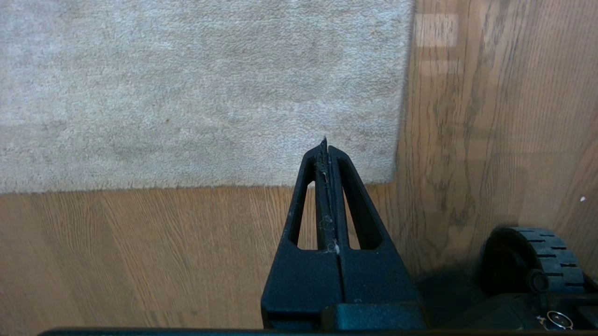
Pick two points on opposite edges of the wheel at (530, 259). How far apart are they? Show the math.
Physical size ≈ 14.2 cm
Endpoints: (481, 261), (576, 259)
Size in the image = sqrt((576 - 481)^2 + (261 - 259)^2) = 95 px
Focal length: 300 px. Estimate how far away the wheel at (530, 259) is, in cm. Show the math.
Distance from the camera = focal length * physical size / size in the image = 300 * 14.2 / 95 = 44.8 cm
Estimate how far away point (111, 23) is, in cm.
39.7
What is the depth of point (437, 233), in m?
0.53
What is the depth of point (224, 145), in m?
0.46
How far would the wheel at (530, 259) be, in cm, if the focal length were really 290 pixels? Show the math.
Distance from the camera = focal length * physical size / size in the image = 290 * 14.2 / 95 = 43.3 cm
